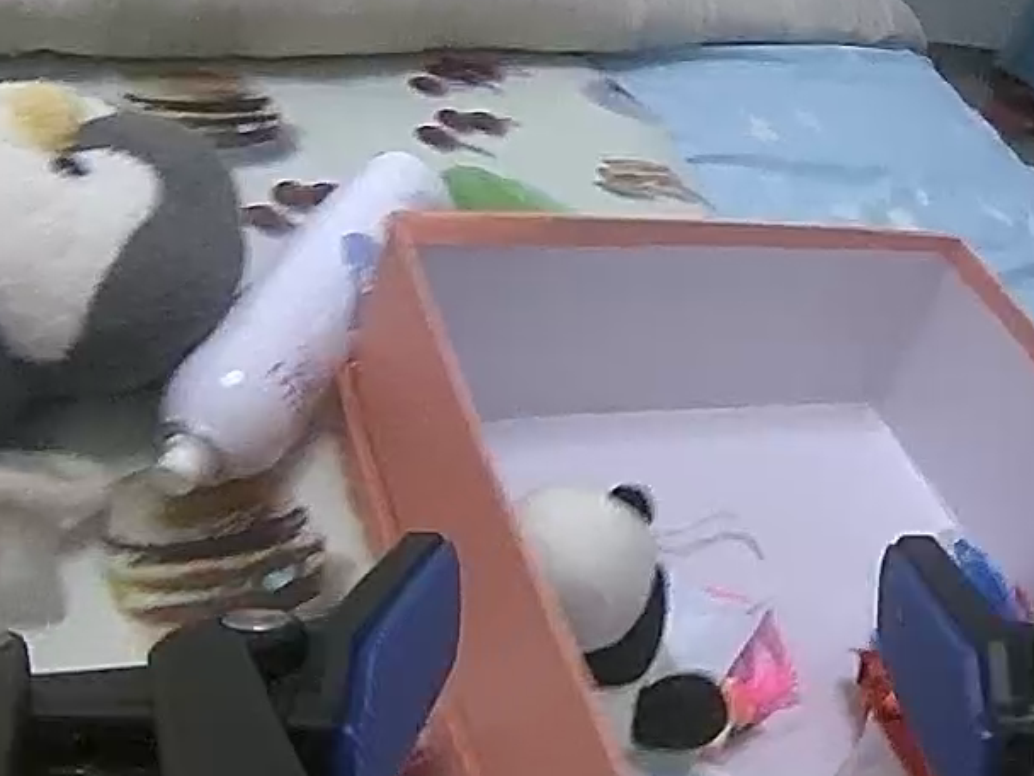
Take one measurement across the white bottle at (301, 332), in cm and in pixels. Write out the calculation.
Real span: about 5.1 cm
Edges: (252, 288), (338, 365)
Span in the image = sqrt((338 - 252)^2 + (365 - 288)^2) = 115 px
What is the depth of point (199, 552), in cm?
48.0
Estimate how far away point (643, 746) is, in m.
0.44
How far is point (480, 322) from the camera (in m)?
0.56
